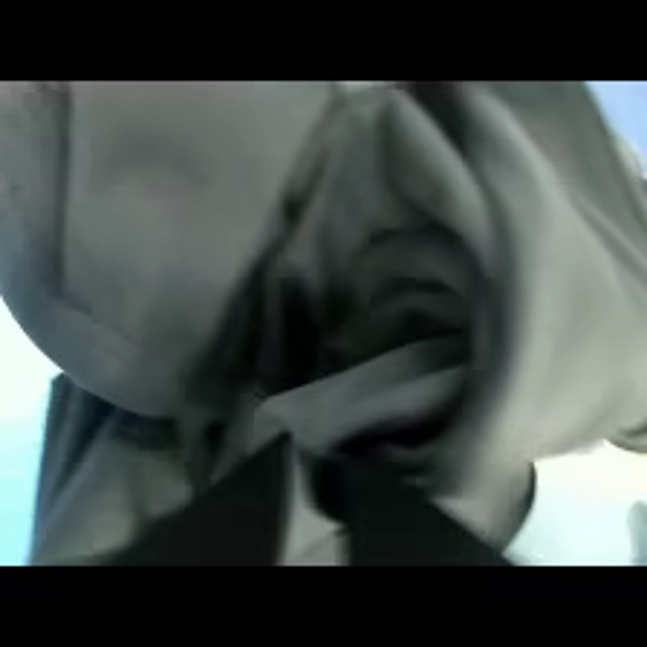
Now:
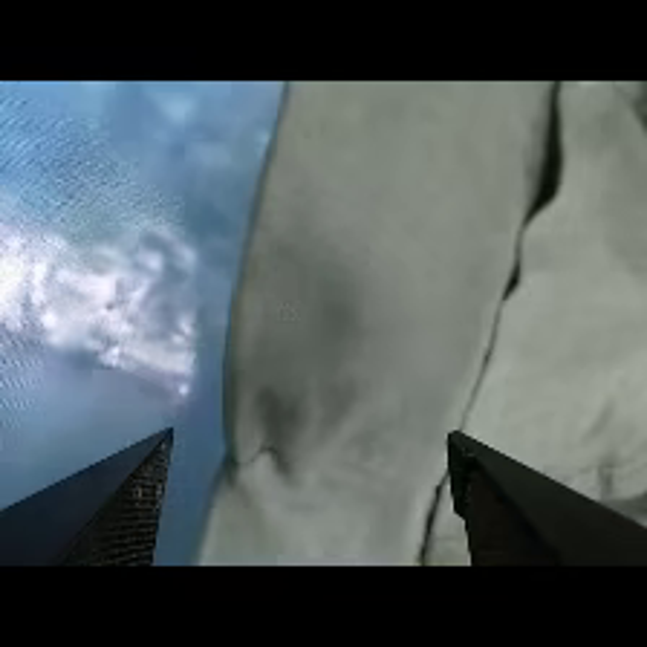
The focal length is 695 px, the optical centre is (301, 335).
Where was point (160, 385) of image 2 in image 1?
out of view
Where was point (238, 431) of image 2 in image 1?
out of view
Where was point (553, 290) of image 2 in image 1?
out of view
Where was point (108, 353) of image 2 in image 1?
out of view
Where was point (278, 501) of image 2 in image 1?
out of view
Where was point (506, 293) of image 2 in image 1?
out of view
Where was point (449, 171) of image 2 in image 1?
out of view
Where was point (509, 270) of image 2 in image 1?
out of view
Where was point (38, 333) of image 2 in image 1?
out of view
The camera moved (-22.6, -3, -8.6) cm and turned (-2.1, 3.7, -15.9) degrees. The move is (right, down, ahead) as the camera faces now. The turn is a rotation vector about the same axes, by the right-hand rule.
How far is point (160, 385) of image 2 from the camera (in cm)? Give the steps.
In image 1: out of view, so can't triangulate
Estimated depth ≈ 18.0 cm
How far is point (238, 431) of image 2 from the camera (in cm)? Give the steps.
In image 1: out of view, so can't triangulate
Estimated depth ≈ 19.6 cm
